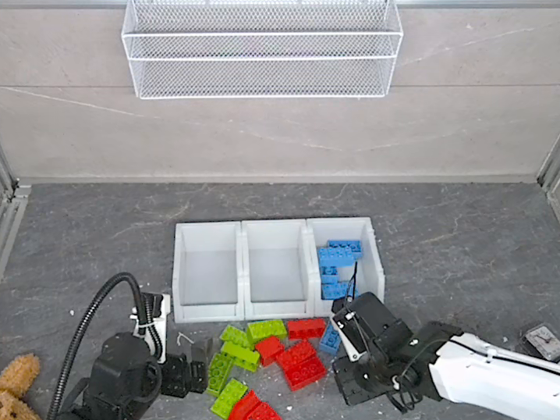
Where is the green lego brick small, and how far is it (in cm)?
(222, 406), 90.3 cm
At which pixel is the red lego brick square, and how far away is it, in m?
(269, 349), 0.952 m
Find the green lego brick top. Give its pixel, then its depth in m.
(256, 331), 0.965 m
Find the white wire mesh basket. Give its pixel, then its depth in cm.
(259, 62), 100.7 cm
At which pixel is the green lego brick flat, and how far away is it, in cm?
(230, 335), 98.9 cm
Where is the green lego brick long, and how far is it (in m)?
(246, 357), 0.943 m
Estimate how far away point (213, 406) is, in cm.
90.5
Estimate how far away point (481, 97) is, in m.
1.113
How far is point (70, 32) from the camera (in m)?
0.995
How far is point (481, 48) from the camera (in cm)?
103.4
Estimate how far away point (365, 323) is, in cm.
70.2
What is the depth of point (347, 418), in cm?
90.1
